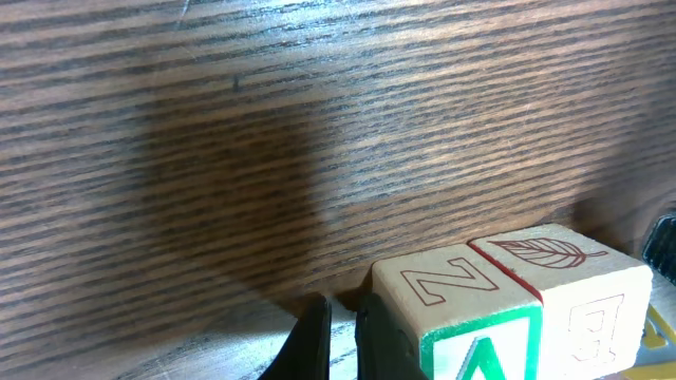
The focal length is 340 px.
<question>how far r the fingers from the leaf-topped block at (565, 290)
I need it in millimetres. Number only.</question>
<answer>56</answer>
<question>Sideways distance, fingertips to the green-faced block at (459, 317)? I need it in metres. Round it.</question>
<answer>right by 0.03</answer>
